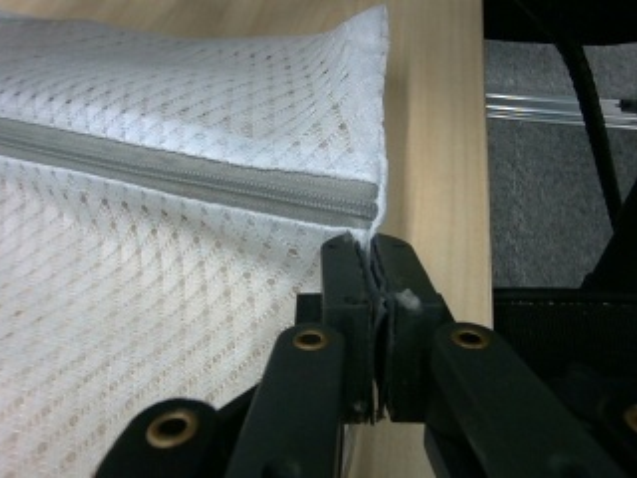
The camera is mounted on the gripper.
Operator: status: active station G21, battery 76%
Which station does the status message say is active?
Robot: G21
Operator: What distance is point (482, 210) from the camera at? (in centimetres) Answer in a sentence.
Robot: From the lens, point (482, 210) is about 14.0 cm away.
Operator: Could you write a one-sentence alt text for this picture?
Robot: A black robotic gripper closes at the corner of a white mesh bag with a grey zipper.
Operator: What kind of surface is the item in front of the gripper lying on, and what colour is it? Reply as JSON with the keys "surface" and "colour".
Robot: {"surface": "wooden tabletop", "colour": "light tan"}
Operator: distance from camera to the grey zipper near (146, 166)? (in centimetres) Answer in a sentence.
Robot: Relative to the camera, the grey zipper near (146, 166) sits at a depth of 13.3 cm.
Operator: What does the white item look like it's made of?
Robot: Woven mesh fabric
